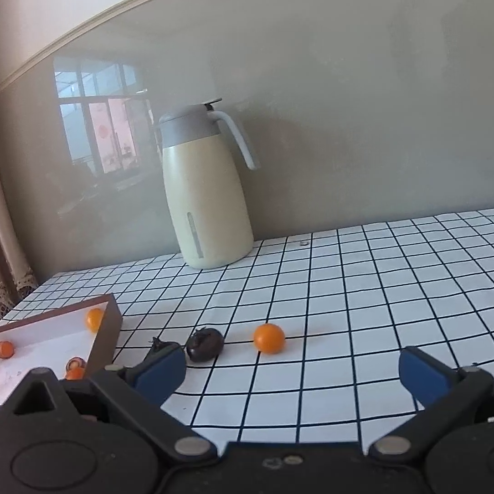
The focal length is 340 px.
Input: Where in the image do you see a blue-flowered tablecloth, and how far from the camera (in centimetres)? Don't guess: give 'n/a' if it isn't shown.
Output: n/a
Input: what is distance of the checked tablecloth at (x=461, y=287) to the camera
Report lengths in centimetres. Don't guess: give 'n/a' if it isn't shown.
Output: It's about 37.4 cm away.
